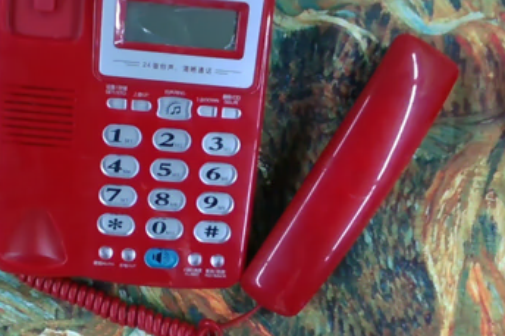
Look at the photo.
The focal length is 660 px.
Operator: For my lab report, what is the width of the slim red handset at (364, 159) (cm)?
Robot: approximately 4.5 cm
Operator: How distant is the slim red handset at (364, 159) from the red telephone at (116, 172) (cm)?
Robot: approximately 15.2 cm
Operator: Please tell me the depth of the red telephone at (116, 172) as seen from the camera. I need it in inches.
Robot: approximately 15.8 in
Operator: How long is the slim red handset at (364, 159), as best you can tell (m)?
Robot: approximately 0.191 m
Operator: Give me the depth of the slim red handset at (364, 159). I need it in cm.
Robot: approximately 40.8 cm
